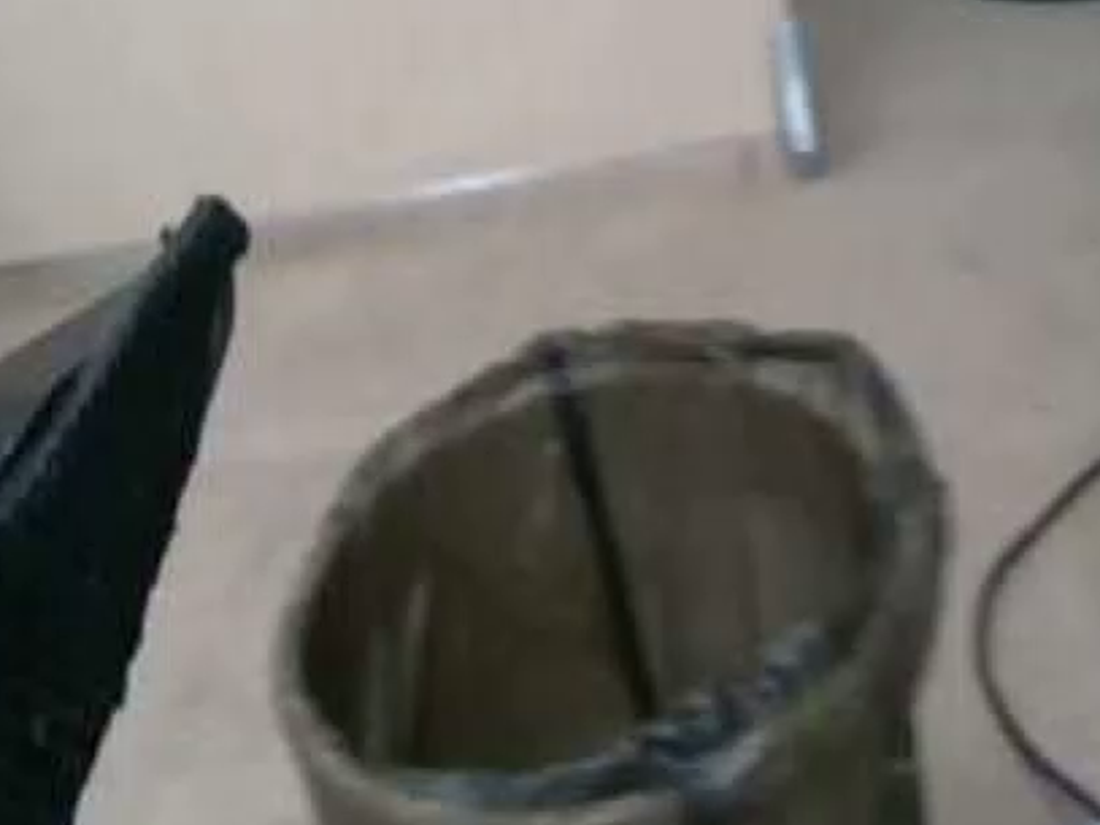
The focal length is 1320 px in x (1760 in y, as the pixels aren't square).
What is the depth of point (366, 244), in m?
1.48
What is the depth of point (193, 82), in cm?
152.1
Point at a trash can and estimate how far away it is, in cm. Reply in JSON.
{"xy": [606, 637], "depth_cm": 61.8}
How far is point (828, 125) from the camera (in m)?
1.57
